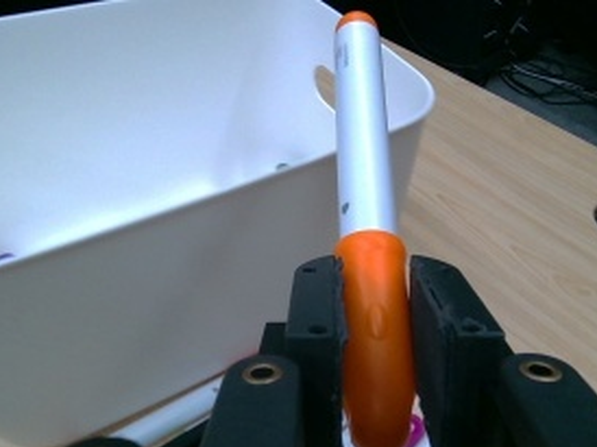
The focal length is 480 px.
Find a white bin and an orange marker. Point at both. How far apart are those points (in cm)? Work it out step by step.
White bin: pixel (92, 127), depth ≈ 30.6 cm
Orange marker: pixel (378, 382), depth ≈ 9.0 cm
Offset across the image ≈ 19.9 cm
Depth offset = 30.6 - 9.0 = 21.6 cm
Distance = sqrt(offset across the image^2 + depth offset^2) = sqrt(19.9^2 + 21.6^2) = 29.4 cm
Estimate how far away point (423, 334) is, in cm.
8.6
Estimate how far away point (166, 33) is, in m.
0.295
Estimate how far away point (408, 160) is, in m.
0.233
